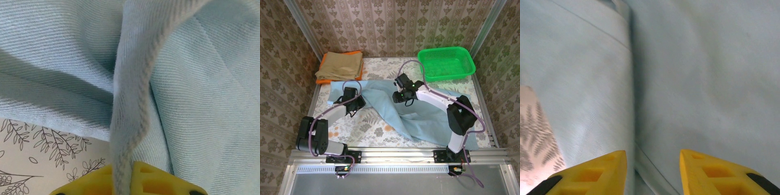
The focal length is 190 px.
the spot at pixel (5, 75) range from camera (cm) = 9.2
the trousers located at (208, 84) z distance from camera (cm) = 12.6
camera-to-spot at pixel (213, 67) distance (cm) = 12.7
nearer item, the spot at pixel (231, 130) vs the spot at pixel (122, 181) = spot at pixel (122, 181)
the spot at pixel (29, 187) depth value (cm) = 10.6
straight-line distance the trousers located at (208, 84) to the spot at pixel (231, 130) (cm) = 4.0
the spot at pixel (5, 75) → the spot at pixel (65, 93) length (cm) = 3.1
